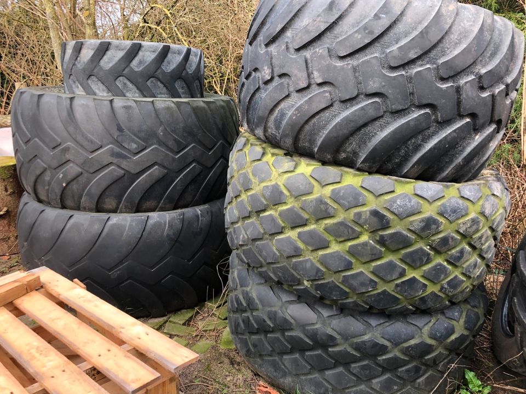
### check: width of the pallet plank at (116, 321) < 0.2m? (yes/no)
Yes.

